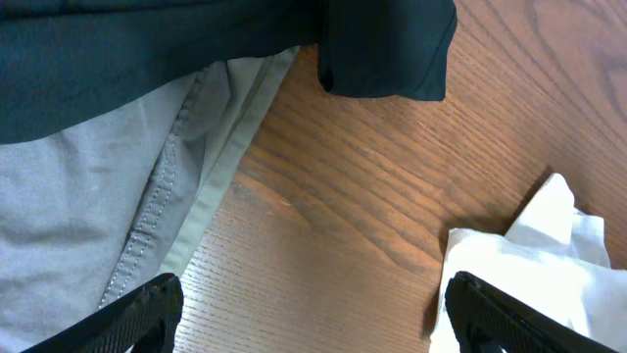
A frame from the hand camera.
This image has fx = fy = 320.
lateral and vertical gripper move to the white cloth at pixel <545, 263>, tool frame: Right: 19 cm, then down: 11 cm.
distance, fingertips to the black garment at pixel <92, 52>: 14 cm.
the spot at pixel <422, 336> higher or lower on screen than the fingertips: Lower.
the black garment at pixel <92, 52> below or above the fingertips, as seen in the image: Above.
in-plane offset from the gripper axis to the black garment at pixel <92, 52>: Left: 10 cm, then up: 6 cm.
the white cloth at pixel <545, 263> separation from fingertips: 26 cm.
